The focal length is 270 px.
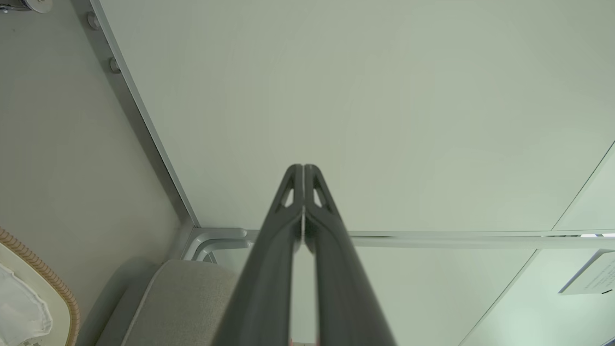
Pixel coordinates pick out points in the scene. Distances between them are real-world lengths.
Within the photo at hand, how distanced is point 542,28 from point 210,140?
0.702m

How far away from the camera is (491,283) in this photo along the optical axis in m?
0.980

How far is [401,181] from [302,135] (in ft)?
0.943

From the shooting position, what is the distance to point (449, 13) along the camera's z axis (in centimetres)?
44.3

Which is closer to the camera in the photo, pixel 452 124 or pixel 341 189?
pixel 452 124

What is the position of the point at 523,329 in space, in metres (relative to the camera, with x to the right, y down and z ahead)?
(0.951, 0.689, 1.191)

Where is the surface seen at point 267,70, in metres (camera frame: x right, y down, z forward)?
(-0.080, -0.211, 0.531)

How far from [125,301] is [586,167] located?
3.717 feet

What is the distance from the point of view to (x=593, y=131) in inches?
22.10

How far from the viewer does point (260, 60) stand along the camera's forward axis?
20.39 inches

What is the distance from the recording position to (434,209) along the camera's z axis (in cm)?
76.0

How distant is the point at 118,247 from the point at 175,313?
22.7 cm

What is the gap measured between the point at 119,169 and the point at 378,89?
635mm

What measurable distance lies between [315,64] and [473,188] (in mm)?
517

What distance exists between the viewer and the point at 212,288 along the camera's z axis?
0.606m

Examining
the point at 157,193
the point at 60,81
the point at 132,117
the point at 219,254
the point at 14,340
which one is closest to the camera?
the point at 14,340

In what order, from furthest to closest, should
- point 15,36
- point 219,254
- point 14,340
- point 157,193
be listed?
point 219,254 → point 157,193 → point 15,36 → point 14,340

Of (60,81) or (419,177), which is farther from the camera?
(419,177)

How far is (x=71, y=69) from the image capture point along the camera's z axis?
0.485 meters

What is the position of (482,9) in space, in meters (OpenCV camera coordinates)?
(0.297, -0.277, 0.434)

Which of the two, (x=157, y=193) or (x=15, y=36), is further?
(x=157, y=193)

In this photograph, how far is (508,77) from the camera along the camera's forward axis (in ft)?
1.664

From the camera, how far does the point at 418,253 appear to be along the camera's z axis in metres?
0.896
